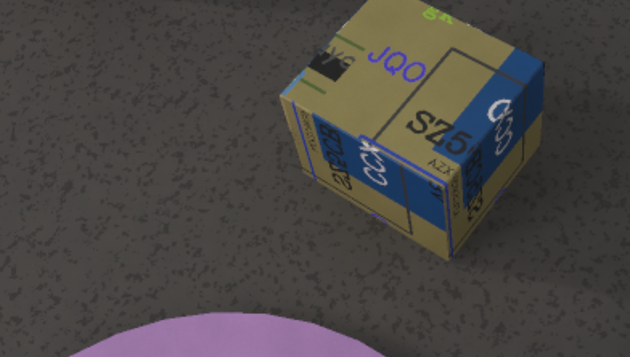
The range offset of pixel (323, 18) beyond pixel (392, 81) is 0.117 metres.
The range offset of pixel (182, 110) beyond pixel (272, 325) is 0.093 metres.
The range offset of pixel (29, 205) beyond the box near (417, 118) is 0.093 metres.
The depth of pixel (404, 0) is 0.488 metres.
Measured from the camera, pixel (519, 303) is 0.471 metres away.
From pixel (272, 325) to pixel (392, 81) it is 0.125 metres.
